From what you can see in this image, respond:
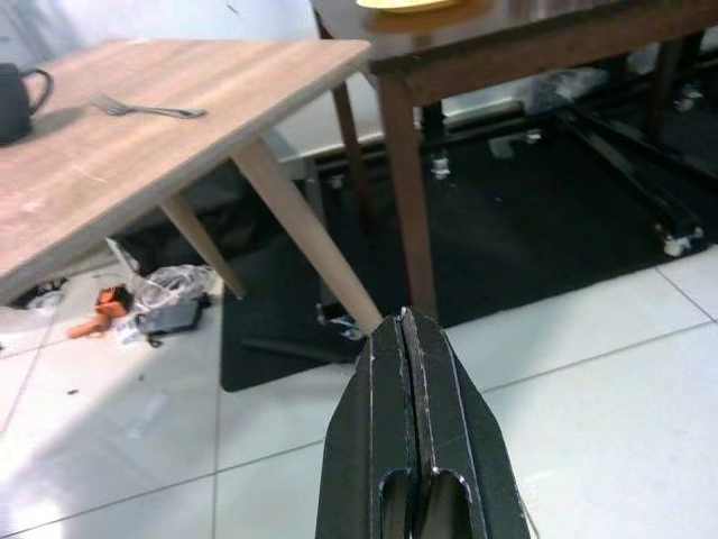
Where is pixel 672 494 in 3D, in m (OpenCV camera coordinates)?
(0.484, 0.360, 0.707)

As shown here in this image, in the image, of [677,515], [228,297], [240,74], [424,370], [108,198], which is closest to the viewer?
[424,370]

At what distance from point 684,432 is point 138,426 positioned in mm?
1076

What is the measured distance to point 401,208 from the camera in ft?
2.140

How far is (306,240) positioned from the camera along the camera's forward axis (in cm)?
65.0

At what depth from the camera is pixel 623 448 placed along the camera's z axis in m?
0.774

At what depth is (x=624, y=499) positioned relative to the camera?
2.346ft

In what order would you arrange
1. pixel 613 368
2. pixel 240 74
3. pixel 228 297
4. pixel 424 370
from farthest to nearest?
pixel 228 297
pixel 613 368
pixel 240 74
pixel 424 370

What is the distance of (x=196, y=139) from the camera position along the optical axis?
40.1 cm

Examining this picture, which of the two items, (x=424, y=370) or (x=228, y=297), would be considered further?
(x=228, y=297)

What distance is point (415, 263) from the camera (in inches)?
28.51

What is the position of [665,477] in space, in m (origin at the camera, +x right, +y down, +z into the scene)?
(0.487, 0.344, 0.727)

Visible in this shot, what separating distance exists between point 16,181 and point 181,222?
59.9 cm

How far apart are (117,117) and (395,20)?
38.4 centimetres

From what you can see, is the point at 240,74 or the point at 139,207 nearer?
the point at 139,207

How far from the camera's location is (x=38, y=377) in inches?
46.52

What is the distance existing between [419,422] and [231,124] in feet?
1.300

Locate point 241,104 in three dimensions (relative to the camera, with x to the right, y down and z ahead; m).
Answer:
(-0.118, -0.155, 0.444)

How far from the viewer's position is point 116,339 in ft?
4.063

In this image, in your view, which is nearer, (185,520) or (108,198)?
(108,198)

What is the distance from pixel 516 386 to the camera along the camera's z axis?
90.4 cm

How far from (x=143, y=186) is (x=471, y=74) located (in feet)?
1.321

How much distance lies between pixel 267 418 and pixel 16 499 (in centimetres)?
52.4
